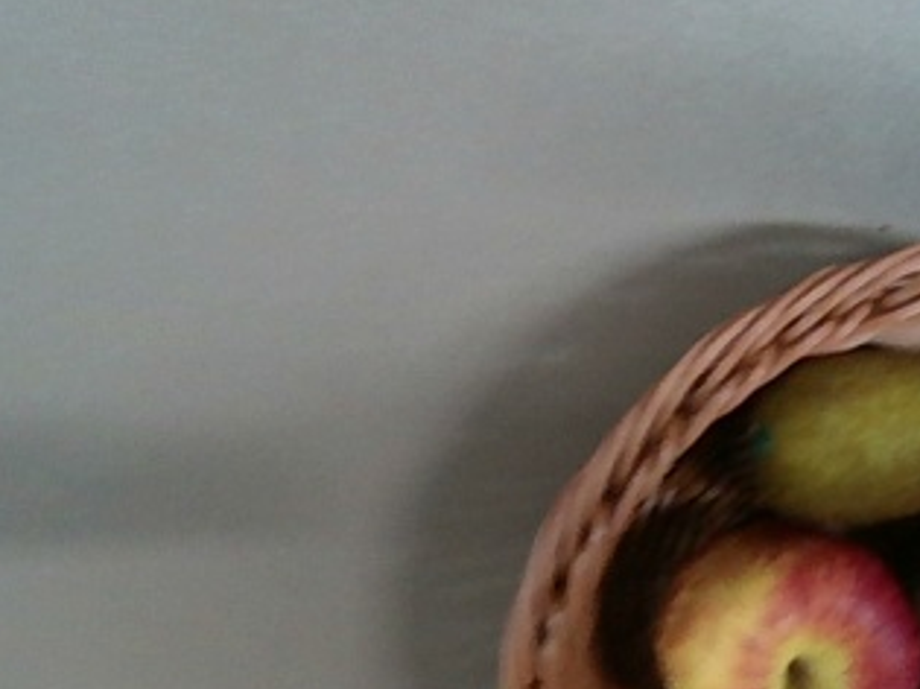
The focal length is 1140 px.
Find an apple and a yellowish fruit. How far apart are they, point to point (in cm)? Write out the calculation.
Apple: at (787, 632), depth ≈ 29.6 cm
Yellowish fruit: at (871, 433), depth ≈ 28.6 cm
Gap across the image ≈ 5.5 cm
Depth gap = 29.6 - 28.6 = 1.0 cm
Straight-line distance = sqrt(gap across the image^2 + depth gap^2) = sqrt(5.5^2 + 1.0^2) = 5.6 cm
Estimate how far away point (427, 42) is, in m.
0.292
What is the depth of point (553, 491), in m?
0.348
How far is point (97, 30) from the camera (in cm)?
27.7
